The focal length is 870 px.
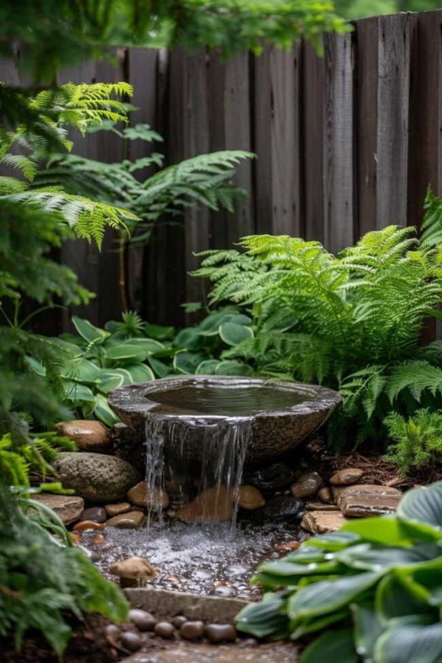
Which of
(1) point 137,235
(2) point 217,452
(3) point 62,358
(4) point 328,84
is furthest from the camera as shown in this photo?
(1) point 137,235

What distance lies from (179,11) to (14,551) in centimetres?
144

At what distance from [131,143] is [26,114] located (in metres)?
4.17

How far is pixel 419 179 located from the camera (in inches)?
194

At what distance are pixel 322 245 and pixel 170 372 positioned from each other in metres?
1.27

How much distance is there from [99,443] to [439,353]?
1.93 meters

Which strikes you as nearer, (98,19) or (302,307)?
(98,19)

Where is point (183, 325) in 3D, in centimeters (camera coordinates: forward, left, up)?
(659, 28, 5)

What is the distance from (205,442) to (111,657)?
1818mm

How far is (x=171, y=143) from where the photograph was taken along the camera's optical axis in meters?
6.66

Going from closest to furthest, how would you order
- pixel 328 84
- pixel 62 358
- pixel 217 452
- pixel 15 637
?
pixel 15 637 < pixel 62 358 < pixel 217 452 < pixel 328 84

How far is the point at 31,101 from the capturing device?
3723 mm

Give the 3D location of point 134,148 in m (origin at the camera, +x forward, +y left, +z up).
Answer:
(6.55, 0.65, 1.38)

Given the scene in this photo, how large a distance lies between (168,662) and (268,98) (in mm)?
4258

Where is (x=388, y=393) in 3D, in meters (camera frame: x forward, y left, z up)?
(4.42, -0.85, -0.32)

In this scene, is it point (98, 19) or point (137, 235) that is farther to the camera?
point (137, 235)

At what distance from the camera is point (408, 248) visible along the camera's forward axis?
4.97m

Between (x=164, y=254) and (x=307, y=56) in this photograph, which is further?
(x=164, y=254)

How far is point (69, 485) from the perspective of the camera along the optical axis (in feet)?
14.5

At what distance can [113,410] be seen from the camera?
4402mm

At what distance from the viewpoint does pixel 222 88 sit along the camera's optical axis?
6148mm

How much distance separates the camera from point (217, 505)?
14.1 ft

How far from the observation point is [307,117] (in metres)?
5.57
